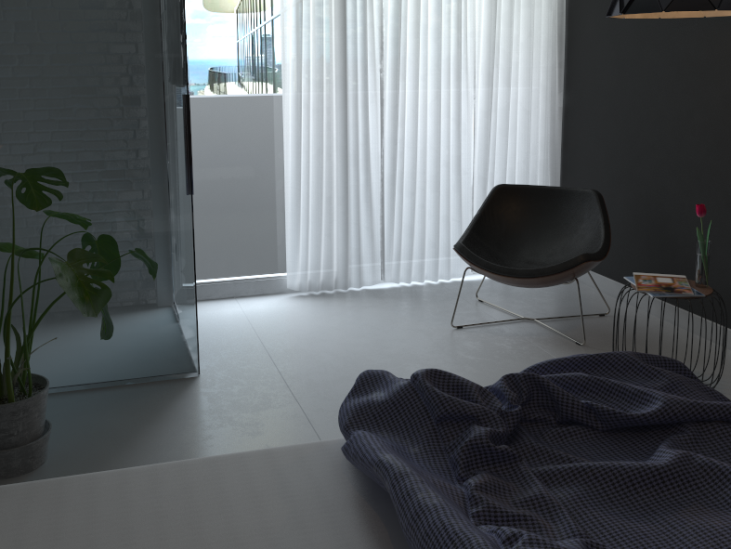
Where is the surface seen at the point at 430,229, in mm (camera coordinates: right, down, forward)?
(410, -284, 5206)

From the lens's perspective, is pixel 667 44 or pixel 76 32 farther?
pixel 667 44

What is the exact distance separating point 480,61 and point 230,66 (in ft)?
5.11

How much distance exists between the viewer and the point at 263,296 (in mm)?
4983

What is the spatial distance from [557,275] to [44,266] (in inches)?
93.7

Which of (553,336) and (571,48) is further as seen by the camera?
(571,48)

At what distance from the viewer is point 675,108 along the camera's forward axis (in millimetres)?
4274

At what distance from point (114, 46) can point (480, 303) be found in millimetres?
2561

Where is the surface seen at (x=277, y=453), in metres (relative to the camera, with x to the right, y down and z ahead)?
(-0.22, 0.45, 2.09)

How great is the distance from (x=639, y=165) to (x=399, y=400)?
10.2 feet

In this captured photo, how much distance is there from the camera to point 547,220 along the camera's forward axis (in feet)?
15.4

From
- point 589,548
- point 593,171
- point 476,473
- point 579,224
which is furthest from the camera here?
point 593,171

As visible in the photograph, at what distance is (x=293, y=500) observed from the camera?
6.17 feet

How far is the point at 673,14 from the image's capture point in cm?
354

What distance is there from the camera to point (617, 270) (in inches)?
194

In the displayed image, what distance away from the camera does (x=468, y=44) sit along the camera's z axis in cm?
498

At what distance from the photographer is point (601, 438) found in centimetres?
196

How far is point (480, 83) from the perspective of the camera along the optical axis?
510 centimetres

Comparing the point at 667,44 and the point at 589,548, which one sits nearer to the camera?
the point at 589,548

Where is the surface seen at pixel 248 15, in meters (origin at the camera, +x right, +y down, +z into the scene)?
(-0.68, -1.50, 4.63)

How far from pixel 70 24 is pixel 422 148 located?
2406mm

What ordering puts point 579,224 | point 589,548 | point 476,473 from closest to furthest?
point 589,548
point 476,473
point 579,224

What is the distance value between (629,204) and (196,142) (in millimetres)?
2520
